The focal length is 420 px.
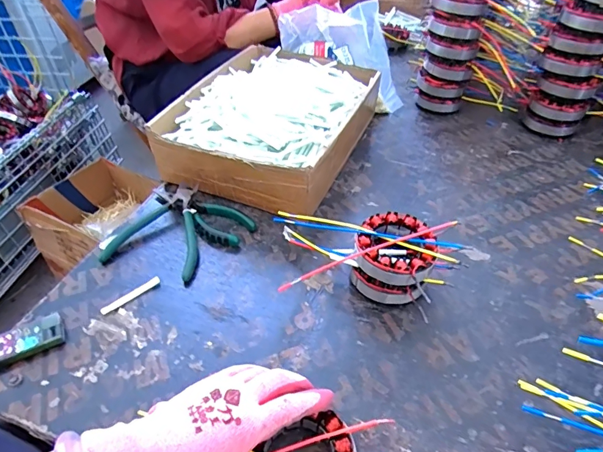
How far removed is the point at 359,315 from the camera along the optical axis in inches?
17.68

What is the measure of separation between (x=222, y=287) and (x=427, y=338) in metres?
0.23

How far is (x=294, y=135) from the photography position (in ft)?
1.82

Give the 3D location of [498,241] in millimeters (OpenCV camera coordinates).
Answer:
(252, 20, 531)

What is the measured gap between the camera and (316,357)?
414 mm

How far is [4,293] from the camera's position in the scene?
103.3cm

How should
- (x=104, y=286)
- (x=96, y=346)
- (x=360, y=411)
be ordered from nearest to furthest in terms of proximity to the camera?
1. (x=360, y=411)
2. (x=96, y=346)
3. (x=104, y=286)

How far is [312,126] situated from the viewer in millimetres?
570

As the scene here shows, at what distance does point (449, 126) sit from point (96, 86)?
108.8cm

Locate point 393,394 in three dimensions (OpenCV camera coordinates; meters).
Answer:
(0.085, 0.156, 0.385)

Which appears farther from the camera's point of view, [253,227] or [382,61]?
[382,61]

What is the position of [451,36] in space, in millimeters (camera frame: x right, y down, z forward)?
(236, -298, 653)

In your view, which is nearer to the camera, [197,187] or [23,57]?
[197,187]

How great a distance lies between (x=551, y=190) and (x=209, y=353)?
1.719 ft

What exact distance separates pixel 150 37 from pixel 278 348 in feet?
2.63

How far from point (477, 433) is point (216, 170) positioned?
406 millimetres

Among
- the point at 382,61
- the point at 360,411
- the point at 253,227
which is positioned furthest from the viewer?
the point at 382,61

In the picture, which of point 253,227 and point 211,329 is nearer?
point 211,329

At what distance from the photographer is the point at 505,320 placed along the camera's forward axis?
1.449 feet

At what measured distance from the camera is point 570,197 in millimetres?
593

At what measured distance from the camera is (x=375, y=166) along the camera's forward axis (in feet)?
2.11

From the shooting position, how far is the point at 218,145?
0.54 m

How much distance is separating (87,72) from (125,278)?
1.08m
